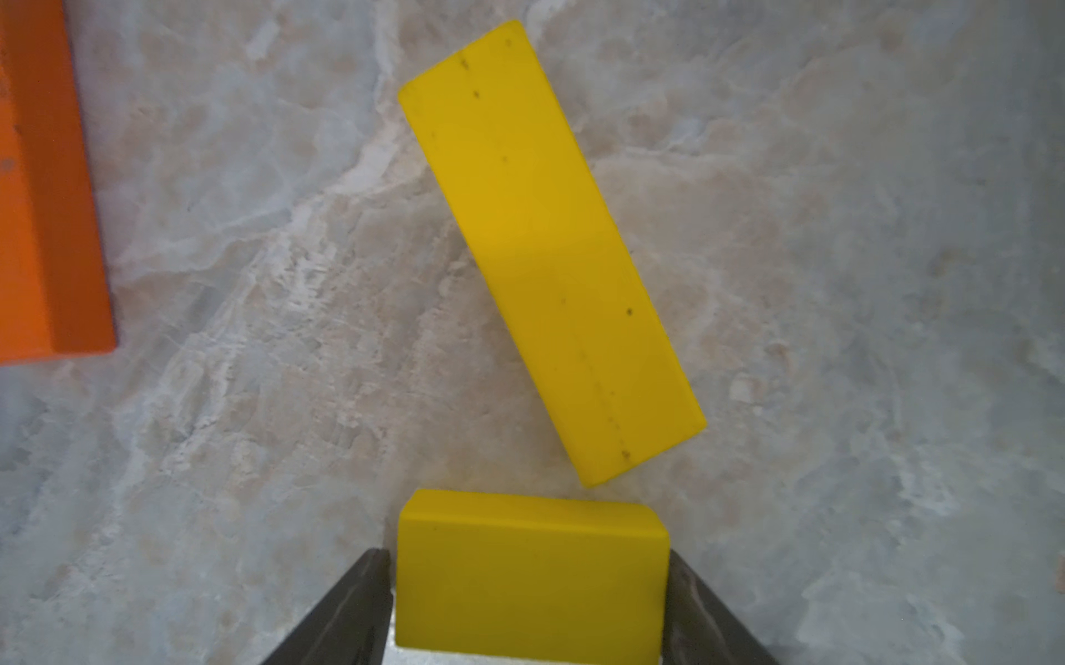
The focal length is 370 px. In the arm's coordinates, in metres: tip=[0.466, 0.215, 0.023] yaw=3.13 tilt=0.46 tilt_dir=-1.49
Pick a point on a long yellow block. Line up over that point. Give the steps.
Long yellow block: at (547, 252)
Going straight down, the gripper lands at: (518, 566)
Offset right in the picture ≈ 0.006 m
Offset up in the picture ≈ 0.071 m
Picture right, in the arm's axes = (cos(yaw), sin(yaw)) = (cos(3.13), sin(3.13)) = (-1.000, 0.012)
Picture up, in the arm's axes = (-sin(yaw), cos(yaw)) = (-0.012, -1.000)
Move = offset right · picture right + offset up · picture up = 0.006 · (-1.000, 0.012) + 0.071 · (-0.012, -1.000) = (-0.007, -0.071) m
Goal = tip + move = (0.466, 0.215) + (-0.007, -0.071) = (0.459, 0.144) m
Length of the move = √((-0.007)² + (-0.071)²) = 0.071 m
Lined up before the move (within 0.02 m)? 0.071 ≥ 0.02, so no
